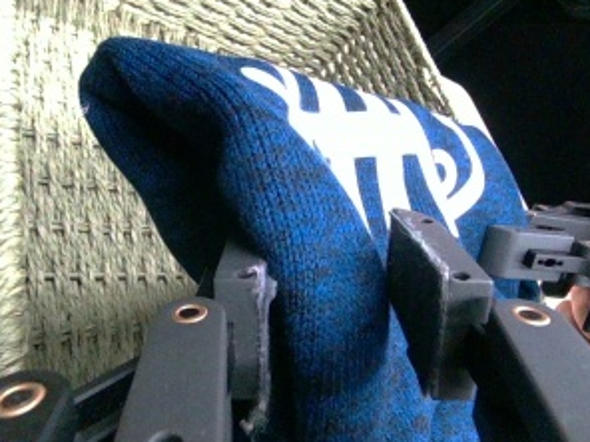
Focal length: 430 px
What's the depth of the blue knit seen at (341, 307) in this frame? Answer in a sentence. The camera sees the blue knit seen at (341, 307) at a depth of 8.3 cm.
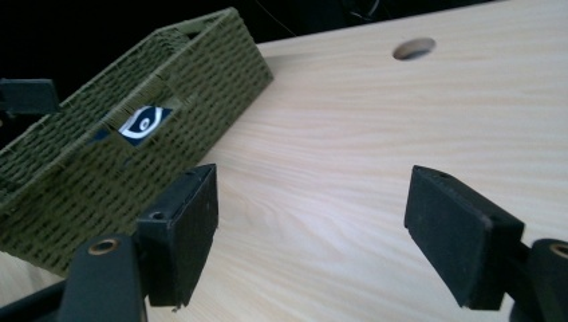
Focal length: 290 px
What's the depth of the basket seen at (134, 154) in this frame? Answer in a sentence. The camera sees the basket seen at (134, 154) at a depth of 33.7 cm.
